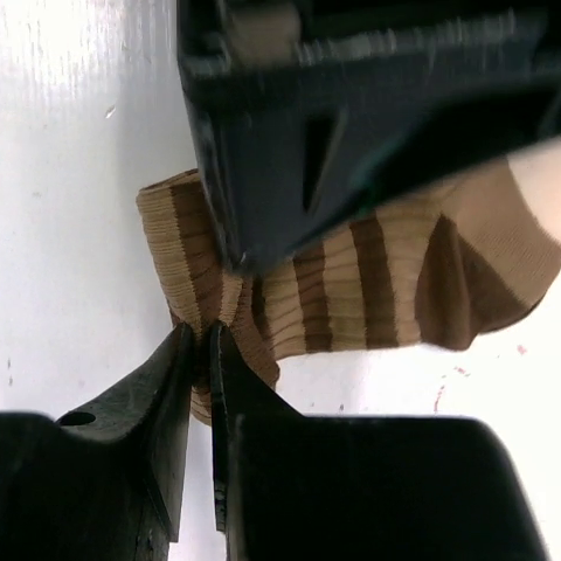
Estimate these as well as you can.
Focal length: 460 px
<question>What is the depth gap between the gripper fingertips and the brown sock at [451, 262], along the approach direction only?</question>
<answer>0.029 metres</answer>
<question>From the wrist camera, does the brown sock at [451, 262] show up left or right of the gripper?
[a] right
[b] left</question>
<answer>a</answer>
